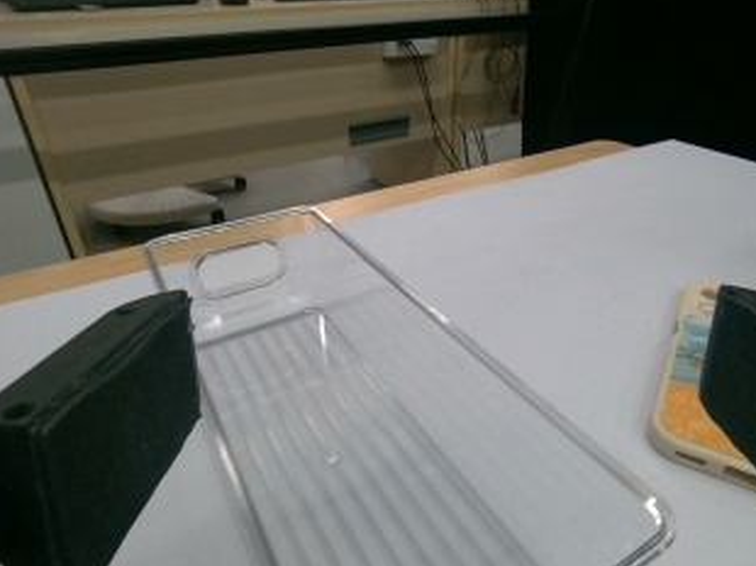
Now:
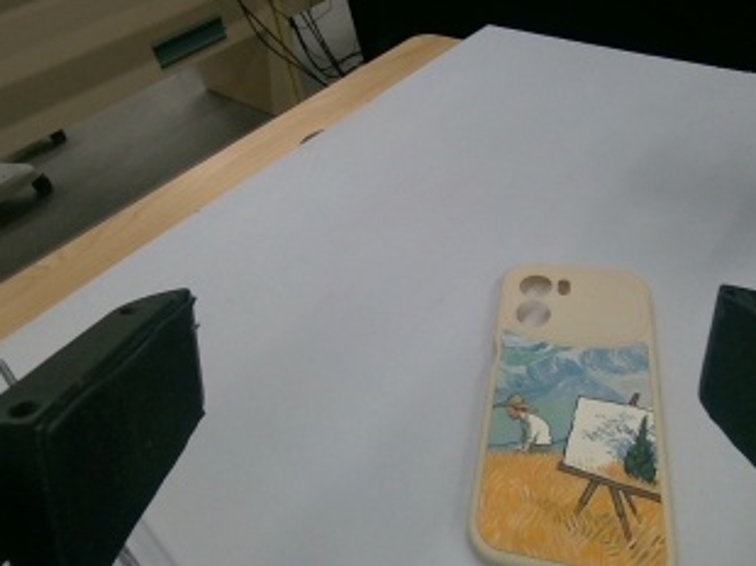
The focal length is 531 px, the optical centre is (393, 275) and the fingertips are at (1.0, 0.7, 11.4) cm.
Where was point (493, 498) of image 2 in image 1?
[676, 408]
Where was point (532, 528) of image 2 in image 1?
[713, 432]
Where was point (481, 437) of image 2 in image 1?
[664, 373]
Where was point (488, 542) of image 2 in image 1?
[672, 432]
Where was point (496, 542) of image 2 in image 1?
[679, 434]
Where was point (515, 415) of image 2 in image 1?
[697, 364]
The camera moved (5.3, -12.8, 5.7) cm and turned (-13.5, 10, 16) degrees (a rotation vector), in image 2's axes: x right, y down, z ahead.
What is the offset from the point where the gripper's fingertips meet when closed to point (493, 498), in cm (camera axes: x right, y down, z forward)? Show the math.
Match in image 1: (676, 408)
Lens distortion: small
Corrected for the turn = (676, 408) rotated by (13.5, -10, -16) degrees = (570, 213)
Disparity in y = 213 − 498 = -285 px
Pixels from centre = 213 − 275 = -62 px
Depth = (focal length × move down − pixels from centre × move ahead) ÷ disparity = (531 × (-12.8) − (-62) × 5.7) ÷ (-285) = (-6796.8 − (-353.4)) ÷ (-285) = -6443.4 ÷ (-285) = 22.6 cm
Right of the camera = (x − centre x) × depth ÷ focal length = (493 − 393) × 22.6 ÷ 531 = 4.3 cm
Down from the camera = (y − centre y) × depth ÷ focal length = (498 − 275) × 22.6 ÷ 531 = 9.5 cm
Offset = (right, down, depth) − fingertips = (4.3, 9.5, 22.6) − (1.0, 0.7, 11.4) = (3.3, 8.8, 11.2) cm
Would the fingertips close on that exact spot? no
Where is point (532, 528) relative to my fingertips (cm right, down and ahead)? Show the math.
Match in image 1: (713, 432)
Lens distortion: small
Corrected for the turn = (713, 432) rotated by (13.5, -10, -16) degrees = (604, 225)
Disparity in y = 225 − 528 = -303 px
Pixels from centre = 225 − 275 = -50 px
Depth = (focal length × move down − pixels from centre × move ahead) ÷ disparity = (531 × (-12.8) − (-50) × 5.7) ÷ (-303) = (-6796.8 − (-285)) ÷ (-303) = -6511.8 ÷ (-303) = 21.5 cm
Right of the camera = (x − centre x) × depth ÷ focal length = (532 − 393) × 21.5 ÷ 531 = 5.6 cm
Down from the camera = (y − centre y) × depth ÷ focal length = (528 − 275) × 21.5 ÷ 531 = 10.2 cm
Offset = (right, down, depth) − fingertips = (5.6, 10.2, 21.5) − (1.0, 0.7, 11.4) = (4.6, 9.5, 10.1) cm
Would the fingertips close on that exact spot? no
